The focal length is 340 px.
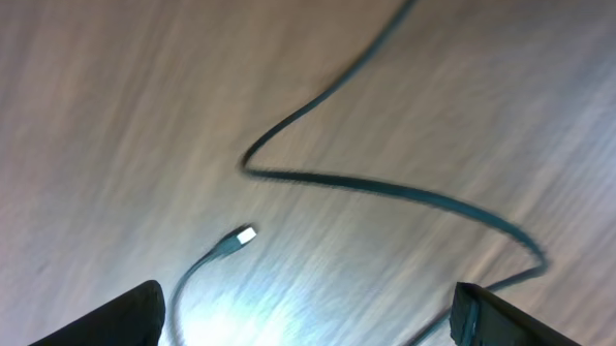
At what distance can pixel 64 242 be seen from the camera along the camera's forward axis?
0.293m

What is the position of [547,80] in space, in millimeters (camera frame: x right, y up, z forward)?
(128, 50, 176)

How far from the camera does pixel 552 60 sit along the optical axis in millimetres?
174

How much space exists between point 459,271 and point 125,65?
0.275 meters

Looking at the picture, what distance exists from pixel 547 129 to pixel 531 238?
61 mm

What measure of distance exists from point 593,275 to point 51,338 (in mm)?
236

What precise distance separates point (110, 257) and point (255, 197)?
147 millimetres

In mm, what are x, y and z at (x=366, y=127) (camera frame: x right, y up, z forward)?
(36, 28, 207)

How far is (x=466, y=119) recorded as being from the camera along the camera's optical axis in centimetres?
18.9

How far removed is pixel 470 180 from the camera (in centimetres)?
19.2

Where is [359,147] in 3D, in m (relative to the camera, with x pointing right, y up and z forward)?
(0.032, 0.016, 0.209)

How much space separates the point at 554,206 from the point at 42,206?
0.387m

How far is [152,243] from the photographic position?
0.265 metres

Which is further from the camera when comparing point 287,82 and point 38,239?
point 38,239

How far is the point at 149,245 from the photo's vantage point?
0.873ft

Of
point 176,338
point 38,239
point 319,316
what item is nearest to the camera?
point 319,316

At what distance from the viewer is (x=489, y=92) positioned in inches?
7.27

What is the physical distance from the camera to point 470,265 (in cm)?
19.6

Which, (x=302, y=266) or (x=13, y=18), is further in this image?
(x=13, y=18)

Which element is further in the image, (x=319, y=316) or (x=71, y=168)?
(x=71, y=168)

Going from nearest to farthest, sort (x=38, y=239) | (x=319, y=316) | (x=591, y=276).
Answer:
(x=591, y=276), (x=319, y=316), (x=38, y=239)

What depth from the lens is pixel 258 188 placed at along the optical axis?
23.3 cm

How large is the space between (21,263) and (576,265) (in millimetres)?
436
